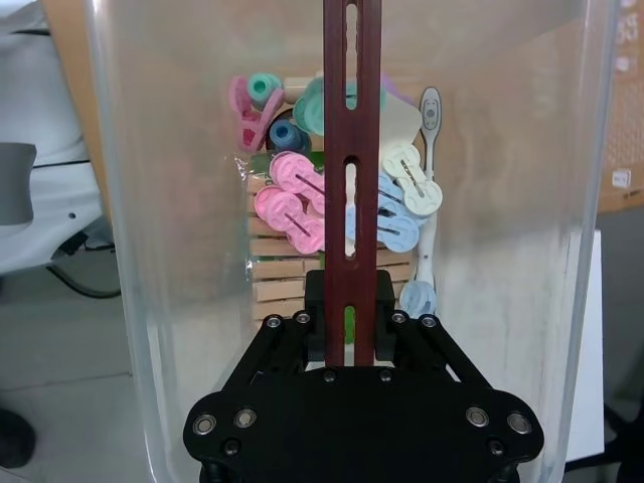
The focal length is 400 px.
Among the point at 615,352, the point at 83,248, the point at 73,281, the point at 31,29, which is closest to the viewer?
the point at 31,29

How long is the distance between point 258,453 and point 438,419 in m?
0.049

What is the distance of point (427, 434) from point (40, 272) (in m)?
1.040

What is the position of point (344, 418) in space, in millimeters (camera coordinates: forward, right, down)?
(110, 7, 49)

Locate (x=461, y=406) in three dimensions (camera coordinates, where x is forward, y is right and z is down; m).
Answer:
(0.112, 0.040, 0.047)

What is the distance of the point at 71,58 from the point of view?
378 millimetres

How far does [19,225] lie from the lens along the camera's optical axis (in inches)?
15.34

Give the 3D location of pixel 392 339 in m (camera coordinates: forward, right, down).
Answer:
(0.153, 0.028, 0.038)

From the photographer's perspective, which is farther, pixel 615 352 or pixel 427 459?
pixel 615 352

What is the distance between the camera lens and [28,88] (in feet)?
1.601

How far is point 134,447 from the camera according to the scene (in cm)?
101.4

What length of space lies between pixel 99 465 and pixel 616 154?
50.17 inches

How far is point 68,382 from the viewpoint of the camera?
96.0 centimetres

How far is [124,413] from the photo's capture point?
3.252 ft

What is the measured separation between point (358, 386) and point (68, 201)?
63.3 centimetres

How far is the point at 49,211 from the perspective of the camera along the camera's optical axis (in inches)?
24.03

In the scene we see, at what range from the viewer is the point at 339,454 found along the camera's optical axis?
3.95 inches

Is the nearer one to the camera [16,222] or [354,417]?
[354,417]

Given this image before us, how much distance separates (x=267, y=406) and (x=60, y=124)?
54.6 centimetres

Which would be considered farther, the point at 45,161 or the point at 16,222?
the point at 45,161

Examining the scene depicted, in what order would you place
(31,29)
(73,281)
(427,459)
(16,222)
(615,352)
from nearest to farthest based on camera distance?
1. (427,459)
2. (16,222)
3. (31,29)
4. (73,281)
5. (615,352)

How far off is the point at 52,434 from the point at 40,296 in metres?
0.364

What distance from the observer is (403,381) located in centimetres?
12.0
